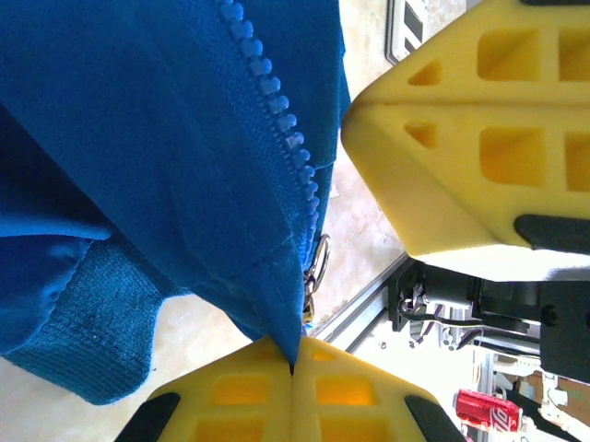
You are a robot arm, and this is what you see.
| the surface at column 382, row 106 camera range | 6.9 centimeters |
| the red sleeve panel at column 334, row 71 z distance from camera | Not found |
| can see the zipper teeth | Yes |
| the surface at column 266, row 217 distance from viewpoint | 7.7 centimeters |
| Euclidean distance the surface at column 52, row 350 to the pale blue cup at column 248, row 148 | Not in frame |
